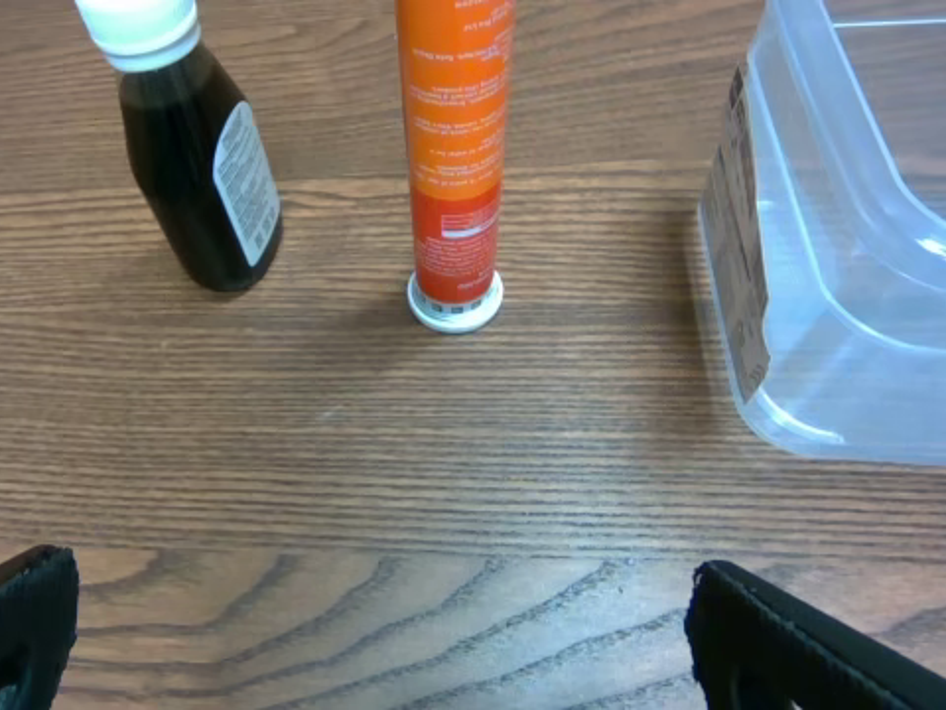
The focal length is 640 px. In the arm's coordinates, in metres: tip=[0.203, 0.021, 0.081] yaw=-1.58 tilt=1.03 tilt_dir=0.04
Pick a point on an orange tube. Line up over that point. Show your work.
Orange tube: at (454, 32)
Going straight down, the gripper lands at: (407, 667)
Offset right in the image: about 0.018 m
Offset up in the image: about 0.110 m
Image right, in the arm's axes = (cos(yaw), sin(yaw)) = (cos(-1.58), sin(-1.58)) = (-0.009, -1.000)
Image up, in the arm's axes = (-sin(yaw), cos(yaw)) = (1.000, -0.009)
Move = offset right * image right + offset up * image up = 0.018 * (-0.009, -1.000) + 0.110 * (1.000, -0.009) = (0.110, -0.019) m
Goal = tip + move = (0.203, 0.021) + (0.110, -0.019) = (0.313, 0.002) m
Length of the move = sqrt(0.110^2 + (-0.019)^2) = 0.112 m
Lined up before the move (within 0.02 m)? 0.112 >= 0.02, so no
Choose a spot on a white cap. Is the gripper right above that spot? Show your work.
White cap: at (144, 30)
Going straight down, the gripper lands at: (407, 667)
Offset right in the image: about -0.061 m
Offset up in the image: about 0.139 m
Image right, in the arm's axes = (cos(yaw), sin(yaw)) = (cos(-1.58), sin(-1.58)) = (-0.009, -1.000)
Image up, in the arm's axes = (-sin(yaw), cos(yaw)) = (1.000, -0.009)
Move = offset right * image right + offset up * image up = -0.061 * (-0.009, -1.000) + 0.139 * (1.000, -0.009) = (0.140, 0.060) m
Goal = tip + move = (0.203, 0.021) + (0.140, 0.060) = (0.343, 0.081) m
Length of the move = sqrt(0.140^2 + 0.060^2) = 0.152 m
Lined up (within 0.02 m)? 0.152 >= 0.02, so no
